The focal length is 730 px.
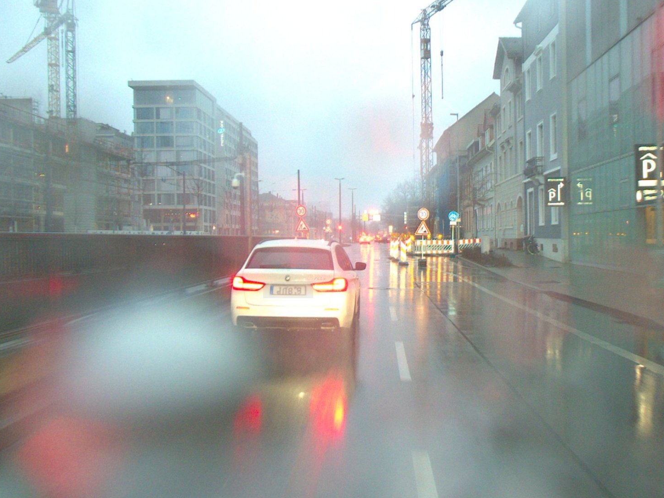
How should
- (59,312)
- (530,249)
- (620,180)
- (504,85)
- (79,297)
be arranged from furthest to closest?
1. (504,85)
2. (530,249)
3. (620,180)
4. (79,297)
5. (59,312)

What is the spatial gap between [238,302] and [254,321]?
0.31 m

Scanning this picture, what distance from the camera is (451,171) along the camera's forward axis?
1538 inches

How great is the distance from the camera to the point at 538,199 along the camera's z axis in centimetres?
4508

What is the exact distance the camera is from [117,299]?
9.54m

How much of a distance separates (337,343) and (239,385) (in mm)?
1351

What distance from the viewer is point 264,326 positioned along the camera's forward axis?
9662 millimetres

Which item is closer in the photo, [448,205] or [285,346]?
[285,346]

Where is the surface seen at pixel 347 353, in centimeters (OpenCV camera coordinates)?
(20, 130, 956)

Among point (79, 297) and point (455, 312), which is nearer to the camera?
point (79, 297)

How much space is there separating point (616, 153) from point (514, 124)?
22886mm

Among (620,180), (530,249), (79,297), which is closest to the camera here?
(79,297)

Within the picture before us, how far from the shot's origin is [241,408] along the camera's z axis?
956cm

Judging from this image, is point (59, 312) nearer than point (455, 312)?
Yes

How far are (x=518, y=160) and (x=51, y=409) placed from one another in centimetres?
4939

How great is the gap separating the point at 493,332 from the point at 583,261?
1297cm

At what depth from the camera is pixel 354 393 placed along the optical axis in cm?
950

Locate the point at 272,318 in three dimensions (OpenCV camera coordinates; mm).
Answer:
(-765, 860, 9582)

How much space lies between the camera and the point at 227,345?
31.6 ft

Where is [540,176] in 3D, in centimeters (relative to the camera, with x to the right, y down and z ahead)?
(1245, -410, 4317)

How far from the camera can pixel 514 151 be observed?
2098 inches

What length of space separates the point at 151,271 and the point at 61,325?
3361 millimetres

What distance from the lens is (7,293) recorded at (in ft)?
22.2
